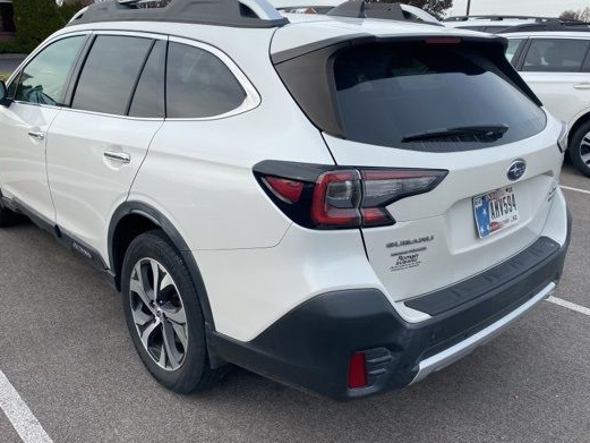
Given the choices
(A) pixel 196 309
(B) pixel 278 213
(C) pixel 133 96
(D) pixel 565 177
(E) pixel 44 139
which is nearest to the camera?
(B) pixel 278 213

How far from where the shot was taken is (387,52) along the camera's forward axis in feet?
7.91

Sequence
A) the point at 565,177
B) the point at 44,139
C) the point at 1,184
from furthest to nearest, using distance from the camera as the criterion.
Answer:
the point at 565,177, the point at 1,184, the point at 44,139

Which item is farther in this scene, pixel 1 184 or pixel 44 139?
pixel 1 184

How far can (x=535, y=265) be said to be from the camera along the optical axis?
269 cm

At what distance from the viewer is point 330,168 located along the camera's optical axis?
2.04 m

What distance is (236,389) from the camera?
2.95 metres

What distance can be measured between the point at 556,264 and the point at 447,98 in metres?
1.01

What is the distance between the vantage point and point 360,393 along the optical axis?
7.11 ft

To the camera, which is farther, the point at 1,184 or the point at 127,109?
the point at 1,184

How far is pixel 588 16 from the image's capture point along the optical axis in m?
60.1

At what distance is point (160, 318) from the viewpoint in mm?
2837

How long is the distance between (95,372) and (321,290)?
163 centimetres

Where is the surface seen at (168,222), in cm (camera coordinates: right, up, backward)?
(-56, 0, -256)

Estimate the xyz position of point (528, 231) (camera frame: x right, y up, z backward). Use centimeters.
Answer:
(110, -5, -278)

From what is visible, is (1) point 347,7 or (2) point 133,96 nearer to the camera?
(2) point 133,96

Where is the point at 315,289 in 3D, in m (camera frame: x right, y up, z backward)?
(0.07, -0.24, -2.05)

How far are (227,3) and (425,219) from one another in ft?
4.43

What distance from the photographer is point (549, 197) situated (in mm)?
2970

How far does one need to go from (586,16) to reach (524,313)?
66234 millimetres

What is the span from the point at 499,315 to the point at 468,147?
2.41 ft

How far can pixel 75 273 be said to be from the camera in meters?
4.25

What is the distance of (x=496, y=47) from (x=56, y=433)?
109 inches
